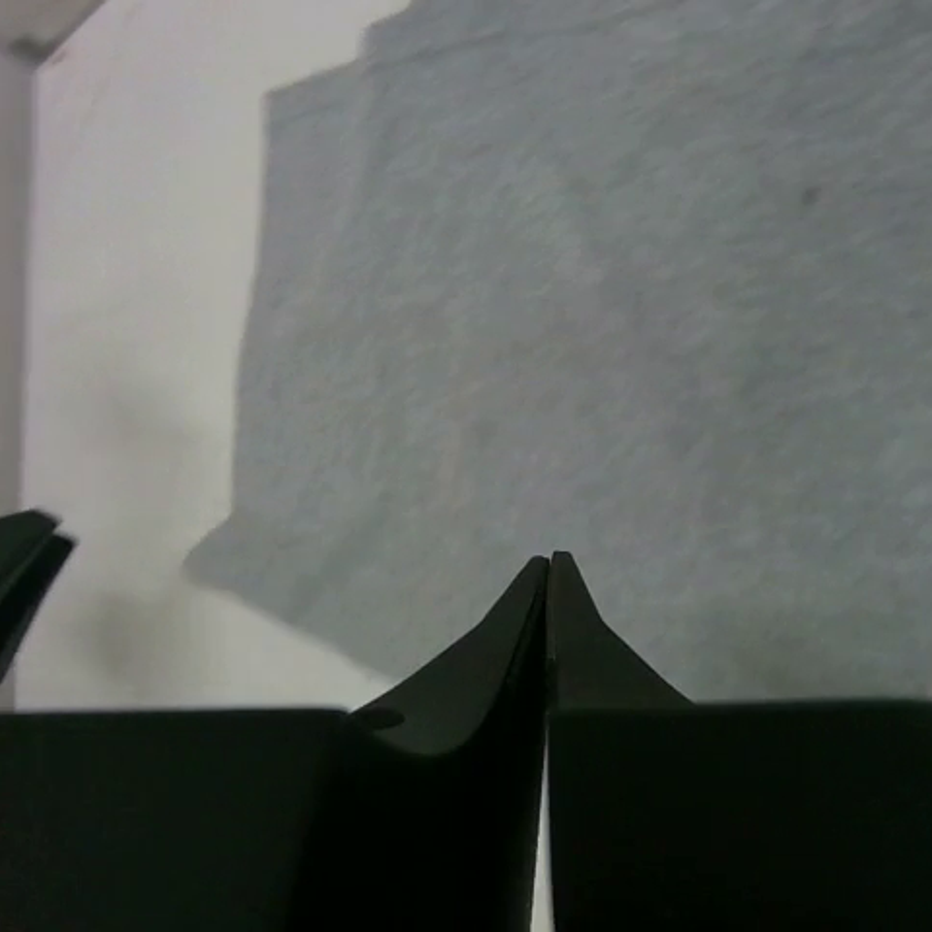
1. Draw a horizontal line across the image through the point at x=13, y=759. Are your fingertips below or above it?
above
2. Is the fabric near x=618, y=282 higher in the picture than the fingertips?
yes
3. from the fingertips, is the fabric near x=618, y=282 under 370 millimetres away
yes
